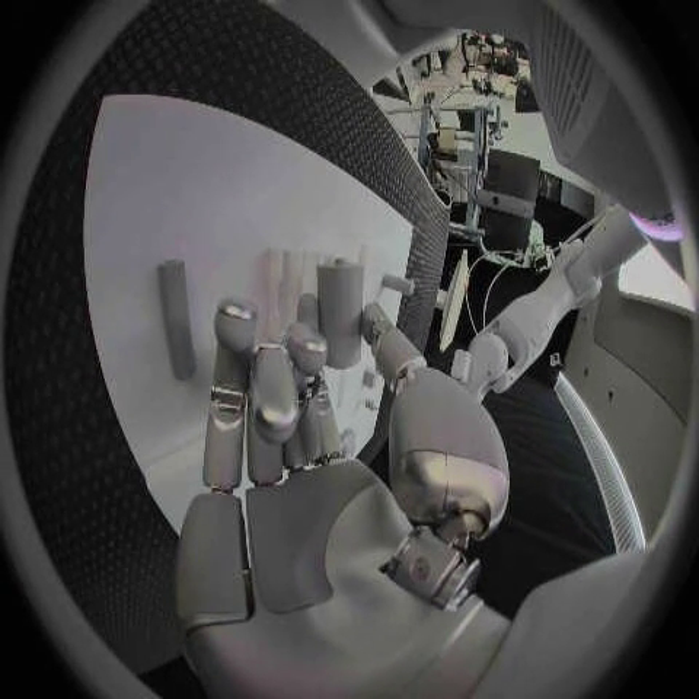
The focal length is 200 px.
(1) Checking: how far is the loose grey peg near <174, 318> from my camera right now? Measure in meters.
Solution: approximately 0.075m
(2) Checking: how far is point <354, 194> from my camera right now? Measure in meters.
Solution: approximately 0.171m
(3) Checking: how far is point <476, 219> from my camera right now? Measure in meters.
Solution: approximately 0.915m
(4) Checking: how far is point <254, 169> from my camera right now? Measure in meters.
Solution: approximately 0.094m
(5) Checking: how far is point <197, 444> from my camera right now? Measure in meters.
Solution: approximately 0.110m
